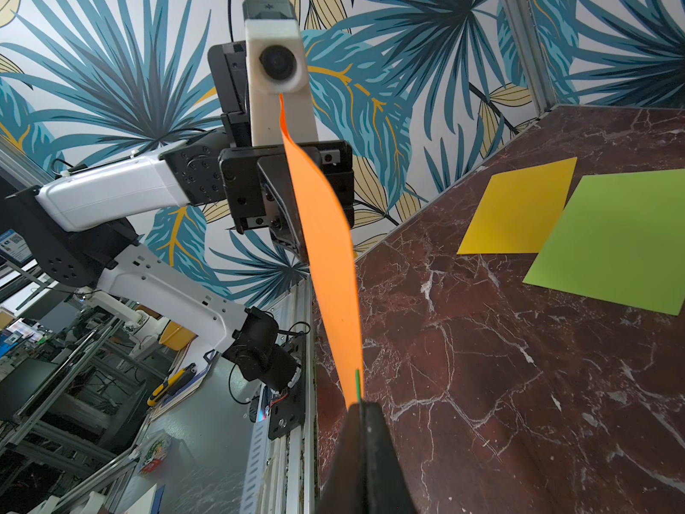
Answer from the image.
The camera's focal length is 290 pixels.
Report the point-to-point distance between the point at 150,482 and the point at 429,179. (in meters) Return JSON.
Answer:
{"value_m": 0.89}
Report the point-to-point distance between the point at 51,97 and the point at 133,271. (in meters) Return JSON.
Answer:
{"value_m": 0.45}
Report the point-to-point distance between the point at 583,121 and the point at 153,348. (in meters) Return JSON.
Answer:
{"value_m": 1.58}
Is the point at 429,179 or the point at 153,348 the nearer one? Return JSON.
Answer:
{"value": "point at 429,179"}
What is the distance between the camera and the point at 133,271? (in meters) Return JSON.
Answer:
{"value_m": 0.42}
How far off is the point at 51,97 from whoever took this picture? (in meters) Return JSON.
Answer:
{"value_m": 0.60}
Which would the camera see as farther away: the point at 583,121 or the point at 150,482? Return JSON.
Answer:
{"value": "point at 150,482"}
Less than 0.2 m from the camera: is that where the point at 235,106 is? Return JSON.
Answer:
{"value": false}
